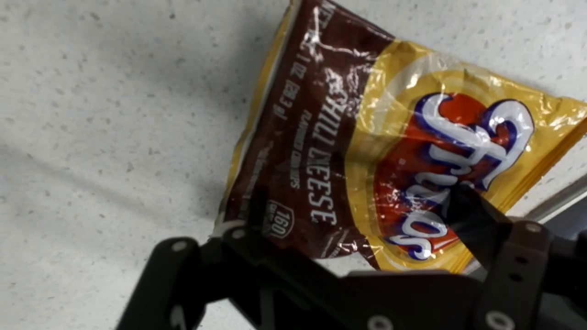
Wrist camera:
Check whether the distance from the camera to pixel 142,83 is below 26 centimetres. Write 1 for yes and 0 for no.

1

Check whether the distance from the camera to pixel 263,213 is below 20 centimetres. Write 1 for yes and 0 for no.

1

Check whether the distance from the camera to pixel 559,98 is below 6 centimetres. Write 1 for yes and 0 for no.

0

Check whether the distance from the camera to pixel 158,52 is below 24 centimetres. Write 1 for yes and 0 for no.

1

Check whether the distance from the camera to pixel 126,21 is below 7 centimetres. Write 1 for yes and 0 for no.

0

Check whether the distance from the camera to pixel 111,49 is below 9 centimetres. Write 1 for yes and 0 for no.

0

